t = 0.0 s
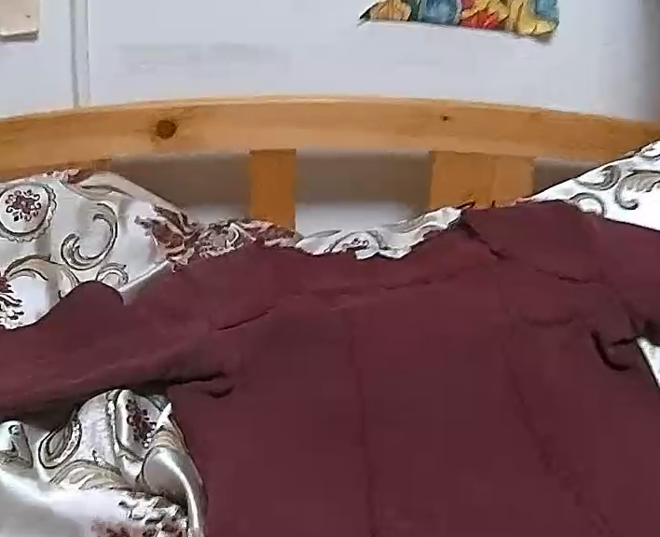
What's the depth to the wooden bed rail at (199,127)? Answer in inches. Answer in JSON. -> {"answer_in": 26.8}
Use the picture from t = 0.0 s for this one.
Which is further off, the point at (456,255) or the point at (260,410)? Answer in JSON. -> {"answer": "point at (456,255)"}
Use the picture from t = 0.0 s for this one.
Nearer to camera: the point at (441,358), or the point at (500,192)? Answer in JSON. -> {"answer": "point at (441,358)"}
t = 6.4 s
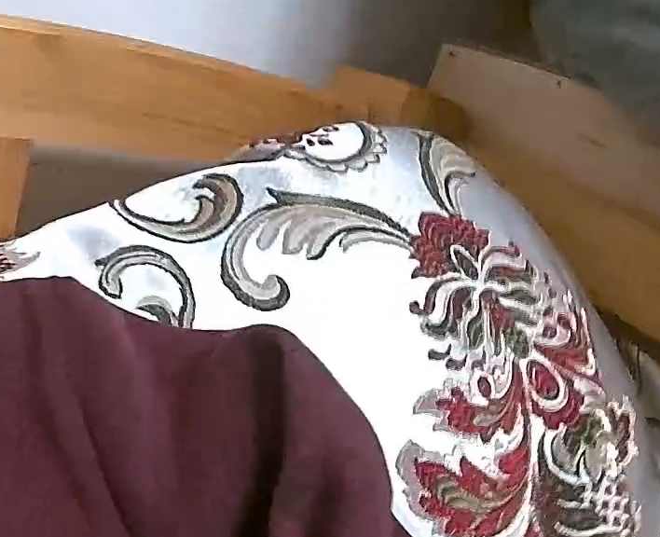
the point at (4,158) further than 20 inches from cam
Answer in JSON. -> {"answer": false}
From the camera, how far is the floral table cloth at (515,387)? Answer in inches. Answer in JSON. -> {"answer_in": 9.4}
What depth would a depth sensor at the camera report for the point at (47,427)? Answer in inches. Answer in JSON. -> {"answer_in": 7.1}
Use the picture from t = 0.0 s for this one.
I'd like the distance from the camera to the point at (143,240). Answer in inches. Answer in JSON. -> {"answer_in": 24.9}
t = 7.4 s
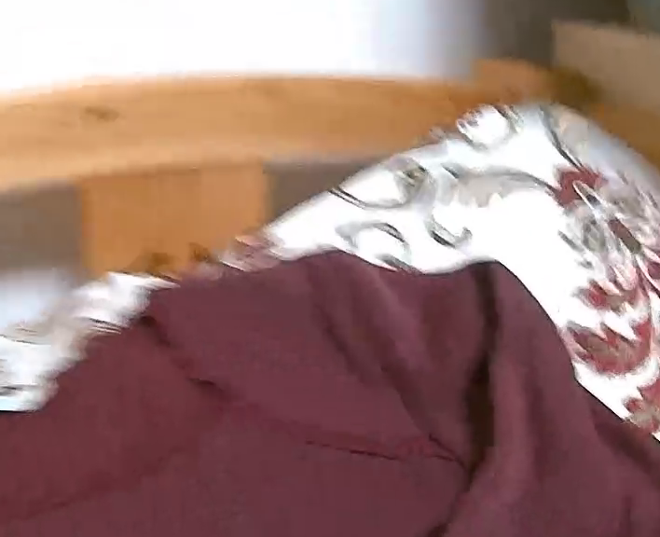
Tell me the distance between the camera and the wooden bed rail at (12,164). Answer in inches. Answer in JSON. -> {"answer_in": 13.8}
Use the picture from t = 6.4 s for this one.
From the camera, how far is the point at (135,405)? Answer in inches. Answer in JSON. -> {"answer_in": 7.4}
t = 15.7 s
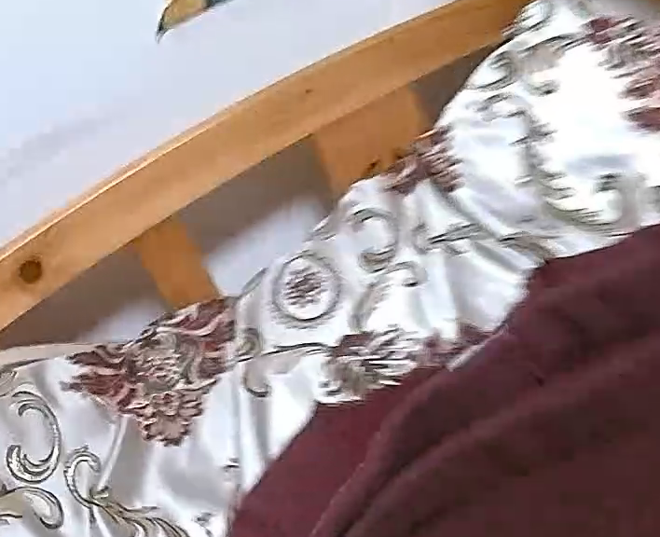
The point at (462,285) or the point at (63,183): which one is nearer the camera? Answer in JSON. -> {"answer": "point at (462,285)"}
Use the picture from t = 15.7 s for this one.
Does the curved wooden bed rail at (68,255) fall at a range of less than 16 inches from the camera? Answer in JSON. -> {"answer": false}
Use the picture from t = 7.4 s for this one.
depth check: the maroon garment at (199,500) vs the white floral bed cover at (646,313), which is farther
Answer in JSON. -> {"answer": "white floral bed cover"}
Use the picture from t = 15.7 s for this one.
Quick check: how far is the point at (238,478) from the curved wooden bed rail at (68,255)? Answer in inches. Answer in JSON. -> {"answer_in": 9.4}
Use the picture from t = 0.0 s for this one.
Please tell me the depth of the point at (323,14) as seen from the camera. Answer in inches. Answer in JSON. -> {"answer_in": 28.8}
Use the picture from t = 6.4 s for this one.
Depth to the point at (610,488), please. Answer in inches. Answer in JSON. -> {"answer_in": 8.6}
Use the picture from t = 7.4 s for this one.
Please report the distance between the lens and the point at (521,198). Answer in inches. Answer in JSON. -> {"answer_in": 14.2}
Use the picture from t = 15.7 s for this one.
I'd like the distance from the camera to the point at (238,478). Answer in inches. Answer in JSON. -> {"answer_in": 17.2}
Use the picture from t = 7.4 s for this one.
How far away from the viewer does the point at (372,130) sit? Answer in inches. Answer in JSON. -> {"answer_in": 18.1}
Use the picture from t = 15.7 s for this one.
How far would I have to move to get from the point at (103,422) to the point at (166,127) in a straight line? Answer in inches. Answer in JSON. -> {"answer_in": 11.0}
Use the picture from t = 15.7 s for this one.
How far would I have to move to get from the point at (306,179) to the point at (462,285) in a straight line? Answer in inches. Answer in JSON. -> {"answer_in": 8.7}
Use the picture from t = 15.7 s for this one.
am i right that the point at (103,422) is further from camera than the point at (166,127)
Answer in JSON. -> {"answer": false}
